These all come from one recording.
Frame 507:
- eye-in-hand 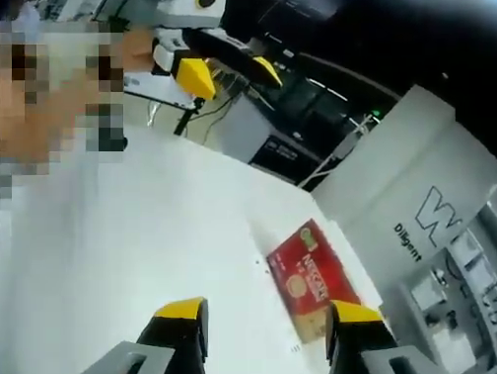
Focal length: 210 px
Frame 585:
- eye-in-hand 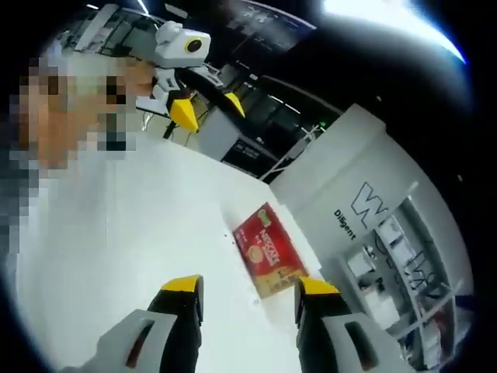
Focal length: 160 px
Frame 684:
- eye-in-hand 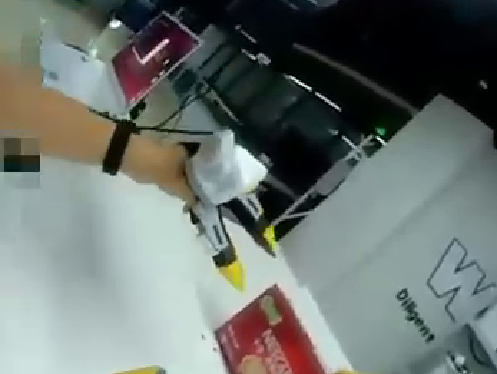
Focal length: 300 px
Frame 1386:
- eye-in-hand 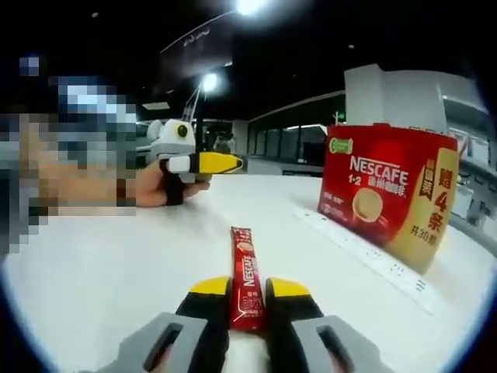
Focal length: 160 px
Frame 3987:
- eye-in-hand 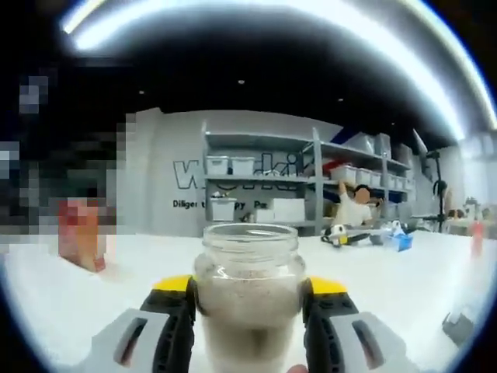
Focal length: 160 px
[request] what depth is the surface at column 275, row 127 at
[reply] The surface at column 275, row 127 sits about 2601 mm away.
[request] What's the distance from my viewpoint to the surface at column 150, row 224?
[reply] Roughly 2234 mm.
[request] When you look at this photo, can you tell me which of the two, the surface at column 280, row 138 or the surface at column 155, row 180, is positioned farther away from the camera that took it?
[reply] That's the surface at column 155, row 180.
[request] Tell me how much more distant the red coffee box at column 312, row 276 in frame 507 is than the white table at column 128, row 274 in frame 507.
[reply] My estimate is 118 mm.
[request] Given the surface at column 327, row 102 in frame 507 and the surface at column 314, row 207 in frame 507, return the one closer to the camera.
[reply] Closer: the surface at column 314, row 207 in frame 507
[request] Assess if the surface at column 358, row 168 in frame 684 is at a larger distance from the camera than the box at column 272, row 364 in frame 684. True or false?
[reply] true
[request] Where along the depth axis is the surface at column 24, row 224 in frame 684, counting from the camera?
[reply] About 373 mm.
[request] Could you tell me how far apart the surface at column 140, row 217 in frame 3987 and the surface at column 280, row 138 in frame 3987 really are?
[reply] I get 2337 mm.
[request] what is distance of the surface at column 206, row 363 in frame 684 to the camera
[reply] It's roughly 450 mm from the lens.
